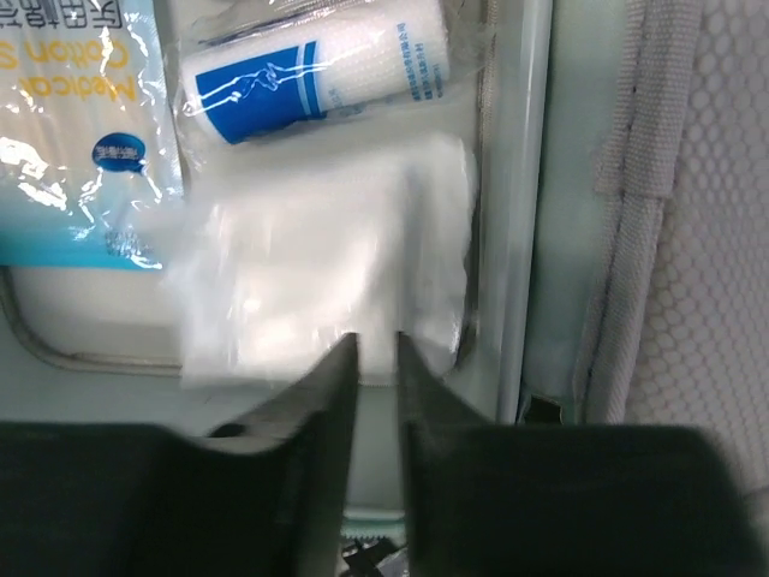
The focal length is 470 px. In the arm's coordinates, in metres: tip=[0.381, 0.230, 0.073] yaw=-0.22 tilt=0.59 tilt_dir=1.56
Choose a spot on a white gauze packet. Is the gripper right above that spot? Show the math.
White gauze packet: at (325, 277)
Spot straight below the gripper: (387, 322)
Offset right in the picture ≈ -0.022 m
Offset up in the picture ≈ 0.016 m
Picture right, in the arm's axes = (cos(yaw), sin(yaw)) = (cos(-0.22), sin(-0.22)) = (0.976, -0.218)
Picture up, in the arm's axes = (-sin(yaw), cos(yaw)) = (0.218, 0.976)
Move = offset right × picture right + offset up × picture up = -0.022 × (0.976, -0.218) + 0.016 × (0.218, 0.976) = (-0.018, 0.020) m
Target = tip + move = (0.381, 0.230) + (-0.018, 0.020) = (0.363, 0.250) m
Length of the move = √((-0.018)² + 0.020²) = 0.027 m
Lined up (within 0.02 m)? 0.027 ≥ 0.02, so no
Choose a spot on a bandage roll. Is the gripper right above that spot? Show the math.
Bandage roll: at (319, 72)
Spot straight below the gripper: (387, 322)
Offset right in the picture ≈ -0.019 m
Offset up in the picture ≈ 0.082 m
Picture right, in the arm's axes = (cos(yaw), sin(yaw)) = (cos(-0.22), sin(-0.22)) = (0.976, -0.218)
Picture up, in the arm's axes = (-sin(yaw), cos(yaw)) = (0.218, 0.976)
Move = offset right × picture right + offset up × picture up = -0.019 × (0.976, -0.218) + 0.082 × (0.218, 0.976) = (-0.001, 0.084) m
Target = tip + move = (0.381, 0.230) + (-0.001, 0.084) = (0.380, 0.314) m
Length of the move = √((-0.001)² + 0.084²) = 0.084 m
Lined up (within 0.02 m)? 0.084 ≥ 0.02, so no
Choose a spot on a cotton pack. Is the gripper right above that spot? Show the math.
Cotton pack: at (73, 134)
Spot straight below the gripper: (387, 322)
Offset right in the picture ≈ -0.120 m
Offset up in the picture ≈ 0.064 m
Picture right, in the arm's axes = (cos(yaw), sin(yaw)) = (cos(-0.22), sin(-0.22)) = (0.976, -0.218)
Picture up, in the arm's axes = (-sin(yaw), cos(yaw)) = (0.218, 0.976)
Move = offset right × picture right + offset up × picture up = -0.120 × (0.976, -0.218) + 0.064 × (0.218, 0.976) = (-0.103, 0.089) m
Target = tip + move = (0.381, 0.230) + (-0.103, 0.089) = (0.278, 0.319) m
Length of the move = √((-0.103)² + 0.089²) = 0.136 m
Lined up (within 0.02 m)? 0.136 ≥ 0.02, so no
